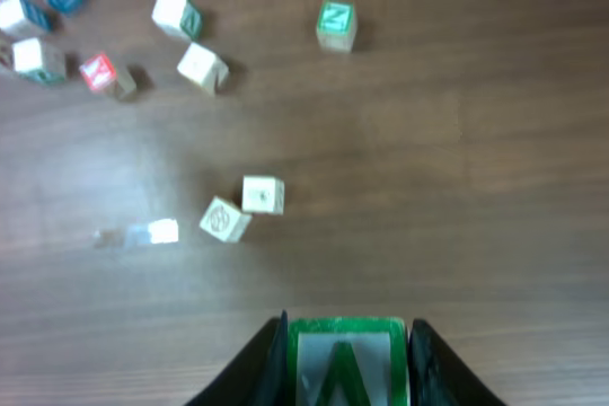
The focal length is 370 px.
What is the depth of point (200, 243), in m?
0.355
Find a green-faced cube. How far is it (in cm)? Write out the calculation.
Position in the image: (38, 56)
Edge pixels: (39, 40), (39, 82)
Span in pixels = 82 − 40 = 42 px
True span ≈ 4.3 cm
Depth = focal length × true span / span in pixels = 370 × 4.3 / 42 = 37.9 cm
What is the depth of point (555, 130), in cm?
32.6
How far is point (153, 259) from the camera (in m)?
0.359
